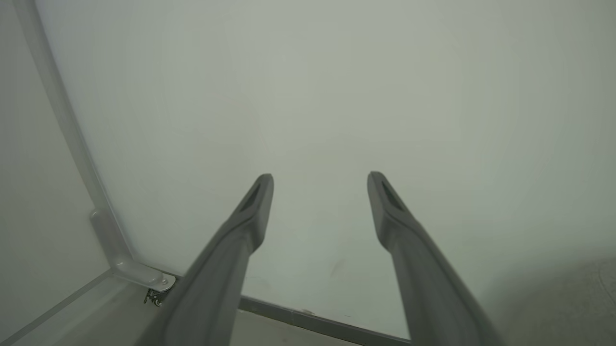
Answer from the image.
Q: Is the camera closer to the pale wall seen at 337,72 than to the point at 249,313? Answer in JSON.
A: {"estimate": true}
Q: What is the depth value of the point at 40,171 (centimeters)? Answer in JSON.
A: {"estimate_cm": 47.5}
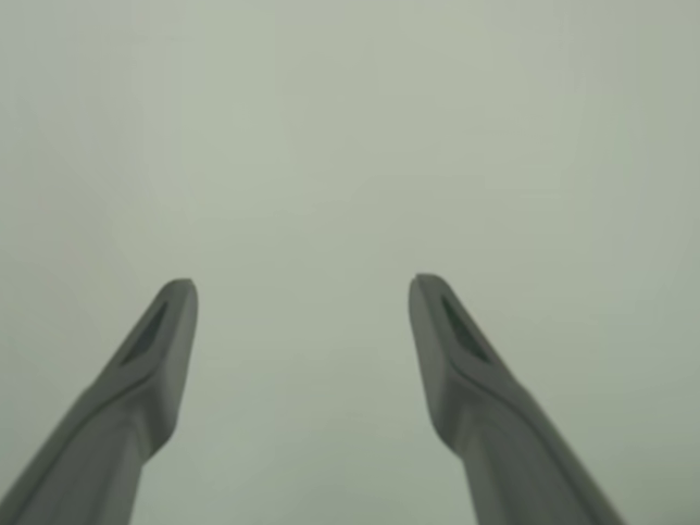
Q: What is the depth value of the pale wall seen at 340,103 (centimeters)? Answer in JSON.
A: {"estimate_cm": 33.4}
